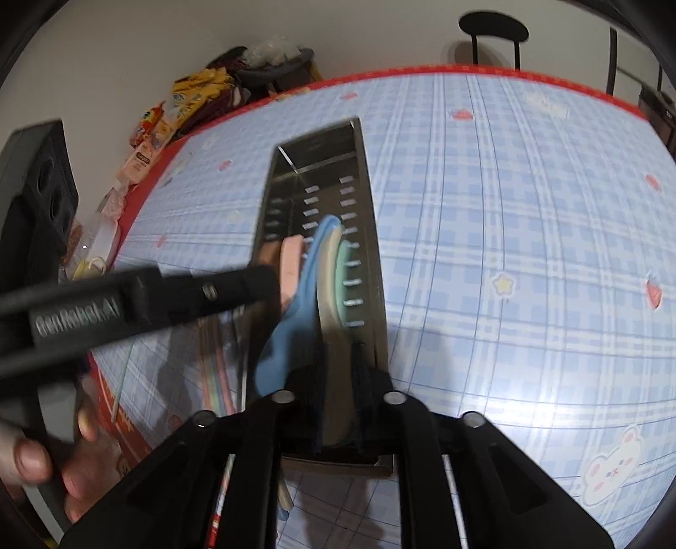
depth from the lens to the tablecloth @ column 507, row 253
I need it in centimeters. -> about 15.6 cm
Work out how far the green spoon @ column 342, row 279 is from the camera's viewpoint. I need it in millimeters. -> about 178 mm
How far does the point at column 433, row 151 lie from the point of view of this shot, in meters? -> about 0.219 m
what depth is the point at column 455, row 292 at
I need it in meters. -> about 0.162 m
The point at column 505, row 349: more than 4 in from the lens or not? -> yes
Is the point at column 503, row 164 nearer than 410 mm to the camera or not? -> yes
